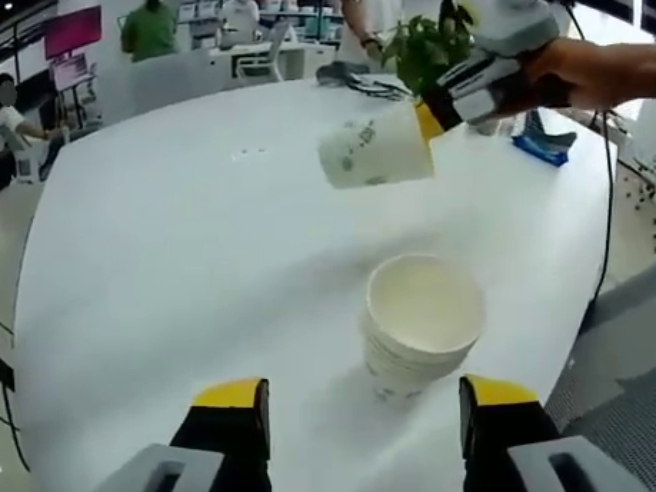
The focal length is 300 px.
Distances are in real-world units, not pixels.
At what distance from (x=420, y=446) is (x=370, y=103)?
3.028 feet

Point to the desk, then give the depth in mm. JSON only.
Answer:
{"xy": [182, 255], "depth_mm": 349}

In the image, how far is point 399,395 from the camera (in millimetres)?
223

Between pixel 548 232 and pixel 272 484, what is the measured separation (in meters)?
0.524

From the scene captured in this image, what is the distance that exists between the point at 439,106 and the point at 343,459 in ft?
0.962

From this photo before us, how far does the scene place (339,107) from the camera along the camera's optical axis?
0.818 meters

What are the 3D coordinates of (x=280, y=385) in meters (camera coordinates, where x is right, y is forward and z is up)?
(-0.043, 0.238, -0.119)

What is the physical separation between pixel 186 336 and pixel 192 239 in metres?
0.147

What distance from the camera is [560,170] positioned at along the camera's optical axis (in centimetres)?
63.0

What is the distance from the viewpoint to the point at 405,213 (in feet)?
1.411

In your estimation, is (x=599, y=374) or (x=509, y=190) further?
(x=509, y=190)

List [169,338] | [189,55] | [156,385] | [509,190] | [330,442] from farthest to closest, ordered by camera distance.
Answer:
1. [189,55]
2. [509,190]
3. [169,338]
4. [156,385]
5. [330,442]

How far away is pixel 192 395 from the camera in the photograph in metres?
0.223

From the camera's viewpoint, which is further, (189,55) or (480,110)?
(189,55)

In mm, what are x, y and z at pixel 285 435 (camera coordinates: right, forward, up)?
(-38, 205, -150)

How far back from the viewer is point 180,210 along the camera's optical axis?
417mm

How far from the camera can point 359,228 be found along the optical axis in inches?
15.73

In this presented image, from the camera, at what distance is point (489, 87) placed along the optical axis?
191 mm
